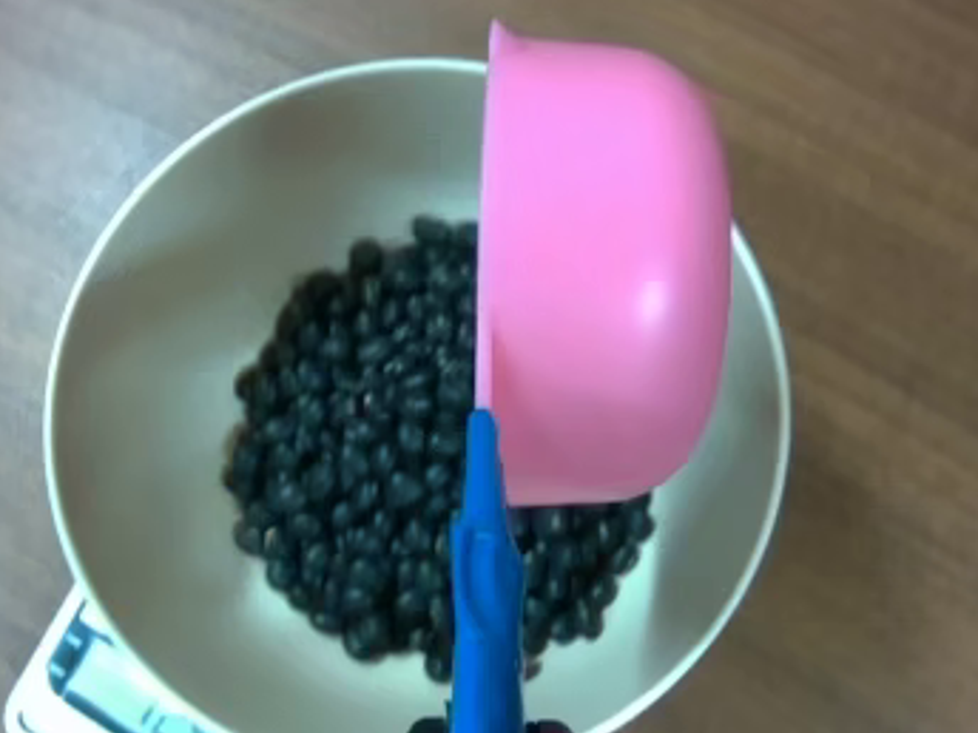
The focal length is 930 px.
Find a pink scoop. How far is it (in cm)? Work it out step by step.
Position in the image: (604, 169)
Edge pixels: (481, 263), (728, 269)
Span in the image = √((728 - 481)² + (269 - 263)²) = 247 px
Real span ≈ 3.6 cm
Distance from the camera = focal length · real span / span in the image = 930 · 3.6 / 247 = 13.6 cm
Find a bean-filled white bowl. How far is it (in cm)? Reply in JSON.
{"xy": [345, 154], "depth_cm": 24.5}
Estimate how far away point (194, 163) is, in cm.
22.1
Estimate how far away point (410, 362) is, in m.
0.26
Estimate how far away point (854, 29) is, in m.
0.33
